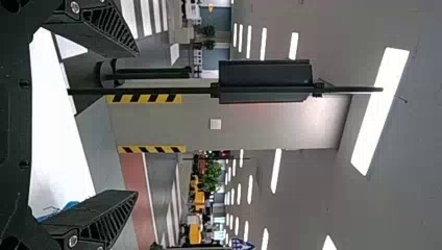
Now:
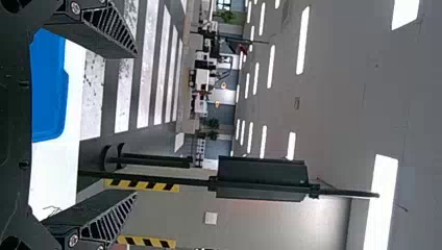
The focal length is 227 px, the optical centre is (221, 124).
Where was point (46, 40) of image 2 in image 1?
out of view
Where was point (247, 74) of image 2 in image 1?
out of view
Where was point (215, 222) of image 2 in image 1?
[220, 127]
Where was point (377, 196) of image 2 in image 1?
[381, 90]
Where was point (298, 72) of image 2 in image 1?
out of view
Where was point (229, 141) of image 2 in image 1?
[227, 49]
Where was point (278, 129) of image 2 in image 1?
[279, 31]
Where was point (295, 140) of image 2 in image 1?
[298, 41]
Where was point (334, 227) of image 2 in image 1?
[332, 123]
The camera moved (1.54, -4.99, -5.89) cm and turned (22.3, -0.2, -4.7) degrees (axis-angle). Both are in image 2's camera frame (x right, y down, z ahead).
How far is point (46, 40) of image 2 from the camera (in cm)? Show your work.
Match in image 1: out of view, so can't triangulate
Estimated depth ≈ 38.1 cm
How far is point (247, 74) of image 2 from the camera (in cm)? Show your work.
Match in image 1: out of view, so can't triangulate
Estimated depth ≈ 1006.9 cm
